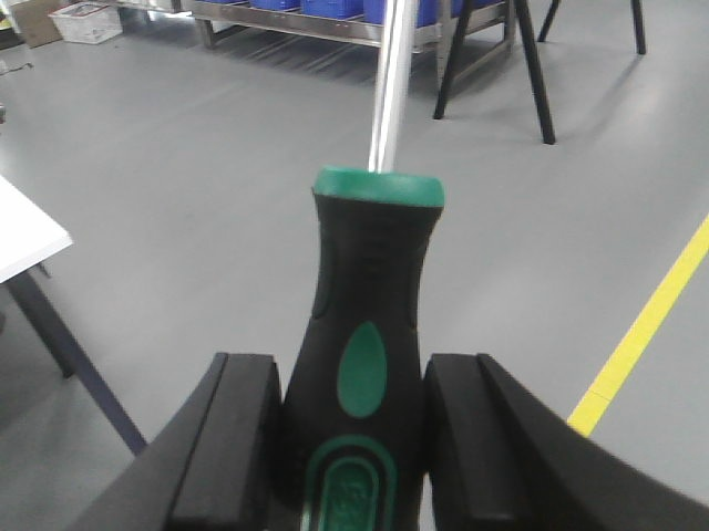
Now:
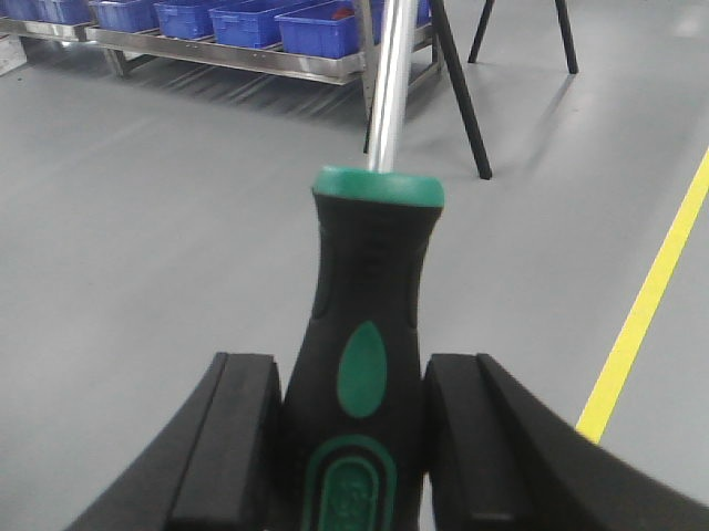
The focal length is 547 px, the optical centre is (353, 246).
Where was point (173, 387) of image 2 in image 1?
[263, 299]
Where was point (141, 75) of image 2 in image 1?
[227, 46]
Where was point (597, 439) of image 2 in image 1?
[638, 358]
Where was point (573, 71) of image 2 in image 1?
[641, 52]
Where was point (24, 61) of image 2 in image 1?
[121, 31]
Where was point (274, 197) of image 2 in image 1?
[349, 153]
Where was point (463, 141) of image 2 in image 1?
[529, 110]
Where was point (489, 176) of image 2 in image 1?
[552, 142]
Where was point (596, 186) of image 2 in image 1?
[656, 154]
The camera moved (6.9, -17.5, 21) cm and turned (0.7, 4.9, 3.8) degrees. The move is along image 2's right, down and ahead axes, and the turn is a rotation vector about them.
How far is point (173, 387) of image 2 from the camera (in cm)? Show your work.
In image 1: (263, 299)
Lens distortion: small
Without the rotation = (263, 299) rotated by (-0.7, -4.9, -3.8) degrees = (218, 314)
Disparity in y = 314 - 387 = -73 px
Pixels from centre = 314 - 246 = 68 px
Depth = (focal length · move down - pixels from centre · move ahead) / disparity = (547 · (-17.5) - 68 · 21) / (-73) = (-9572.5 - 1428) / (-73) = -11000.5 / (-73) = 150.7 cm
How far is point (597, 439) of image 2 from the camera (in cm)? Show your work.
In image 1: (638, 358)
Lens distortion: small
Without the rotation = (638, 358) rotated by (-0.7, -4.9, -3.8) degrees = (588, 343)
Disparity in y = 343 - 439 = -96 px
Pixels from centre = 343 - 246 = 97 px
Depth = (focal length · move down - pixels from centre · move ahead) / disparity = (547 · (-17.5) - 97 · 21) / (-96) = (-9572.5 - 2037) / (-96) = -11609.5 / (-96) = 120.9 cm
